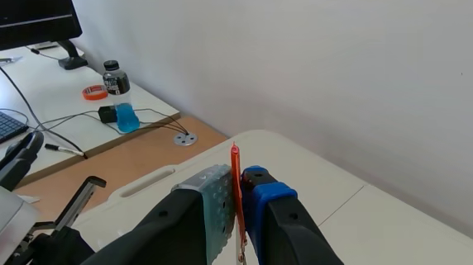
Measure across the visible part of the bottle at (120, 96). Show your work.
True size ≈ 22.7 cm
Endpoints: (109, 60), (132, 131)
Size in the image = √((132 − 109)² + (131 − 60)²) = 75 px
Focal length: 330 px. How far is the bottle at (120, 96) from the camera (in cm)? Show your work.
Depth = focal length × true size / size in the image = 330 × 22.7 / 75 = 99.9 cm
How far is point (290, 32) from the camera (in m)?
0.689
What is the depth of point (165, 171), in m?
0.586
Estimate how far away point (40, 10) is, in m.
1.140
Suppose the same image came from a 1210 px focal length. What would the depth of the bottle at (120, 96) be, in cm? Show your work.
Depth = focal length × true size / size in the image = 1210 × 22.7 / 75 = 366.2 cm
